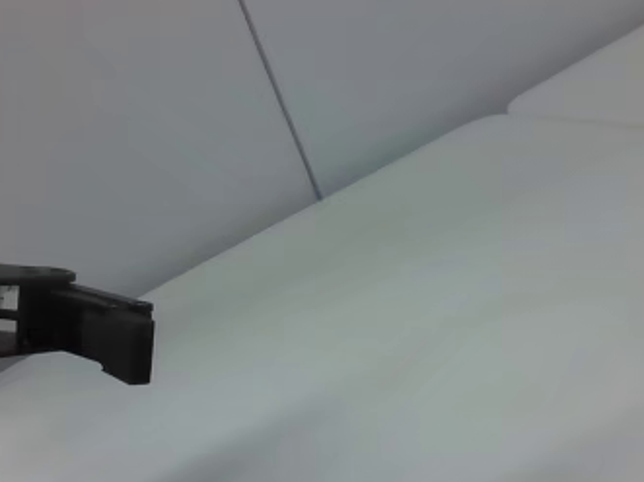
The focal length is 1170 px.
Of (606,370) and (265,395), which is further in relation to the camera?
(265,395)

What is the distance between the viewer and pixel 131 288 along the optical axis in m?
0.937

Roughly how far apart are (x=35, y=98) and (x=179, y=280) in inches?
6.80

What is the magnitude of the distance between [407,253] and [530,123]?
0.200 m

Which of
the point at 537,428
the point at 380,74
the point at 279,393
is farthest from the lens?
the point at 380,74

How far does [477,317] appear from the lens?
630 millimetres

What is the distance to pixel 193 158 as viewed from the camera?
933 millimetres

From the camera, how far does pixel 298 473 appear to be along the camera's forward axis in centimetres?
55.0

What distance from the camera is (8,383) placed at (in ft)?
2.743

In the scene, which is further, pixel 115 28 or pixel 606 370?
pixel 115 28

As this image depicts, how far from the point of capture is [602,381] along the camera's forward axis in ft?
1.708

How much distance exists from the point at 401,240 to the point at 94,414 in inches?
9.04

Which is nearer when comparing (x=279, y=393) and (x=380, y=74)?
(x=279, y=393)

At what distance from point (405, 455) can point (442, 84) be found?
1.739 ft

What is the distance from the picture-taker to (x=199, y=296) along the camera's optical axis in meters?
0.840

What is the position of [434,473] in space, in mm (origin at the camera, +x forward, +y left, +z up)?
(504, -48, -100)

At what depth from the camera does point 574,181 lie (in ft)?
2.471

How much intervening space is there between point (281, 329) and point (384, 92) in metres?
0.325

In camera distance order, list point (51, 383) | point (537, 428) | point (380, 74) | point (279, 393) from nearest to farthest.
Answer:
1. point (537, 428)
2. point (279, 393)
3. point (51, 383)
4. point (380, 74)

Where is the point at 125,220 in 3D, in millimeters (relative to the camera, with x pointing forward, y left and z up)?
(923, 155, 16)

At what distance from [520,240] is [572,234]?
0.109 ft

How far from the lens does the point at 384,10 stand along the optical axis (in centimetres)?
96.7

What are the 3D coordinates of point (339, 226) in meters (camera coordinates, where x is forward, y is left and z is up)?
(0.854, -0.013, 0.011)
